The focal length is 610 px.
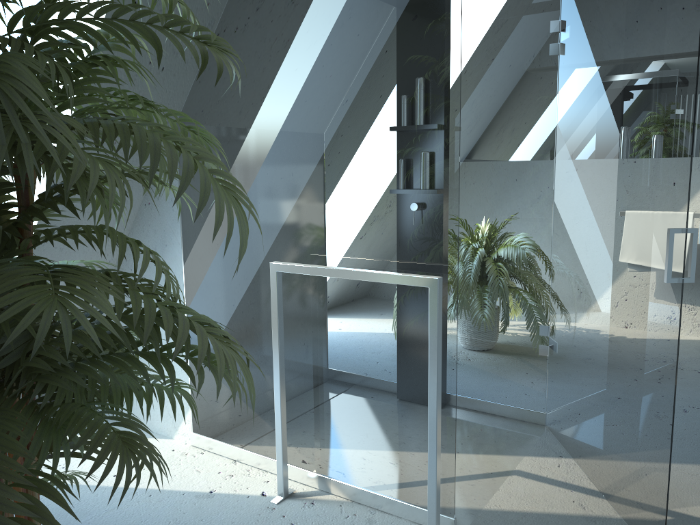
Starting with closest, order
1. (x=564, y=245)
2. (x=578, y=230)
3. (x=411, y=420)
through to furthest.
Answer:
(x=411, y=420) < (x=578, y=230) < (x=564, y=245)

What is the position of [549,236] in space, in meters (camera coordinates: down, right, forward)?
(-0.12, 0.87, 2.65)

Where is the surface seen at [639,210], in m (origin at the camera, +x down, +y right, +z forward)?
(-0.16, 0.90, 1.88)

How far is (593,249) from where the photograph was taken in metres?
2.23

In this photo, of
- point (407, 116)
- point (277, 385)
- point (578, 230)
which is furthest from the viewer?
point (578, 230)

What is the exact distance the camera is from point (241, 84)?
2.20 metres

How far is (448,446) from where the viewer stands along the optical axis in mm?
1922

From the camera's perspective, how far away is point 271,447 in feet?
7.74

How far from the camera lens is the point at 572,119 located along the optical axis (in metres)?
2.40

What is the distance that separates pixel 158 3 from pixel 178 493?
5.64 ft

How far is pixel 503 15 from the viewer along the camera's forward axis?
8.65 ft

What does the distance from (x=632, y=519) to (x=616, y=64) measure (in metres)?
1.49

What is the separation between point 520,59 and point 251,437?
1949mm

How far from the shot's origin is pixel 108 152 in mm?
855

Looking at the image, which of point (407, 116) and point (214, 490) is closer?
point (407, 116)

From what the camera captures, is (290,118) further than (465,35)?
No

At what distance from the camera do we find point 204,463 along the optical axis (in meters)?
2.46

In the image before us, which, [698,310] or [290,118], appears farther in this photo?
[698,310]

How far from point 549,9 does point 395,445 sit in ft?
6.14

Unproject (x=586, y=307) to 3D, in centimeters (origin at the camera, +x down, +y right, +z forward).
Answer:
(17, 90, 229)

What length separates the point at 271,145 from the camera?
85.1 inches

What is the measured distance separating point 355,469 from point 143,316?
139 cm

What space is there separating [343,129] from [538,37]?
1135 mm
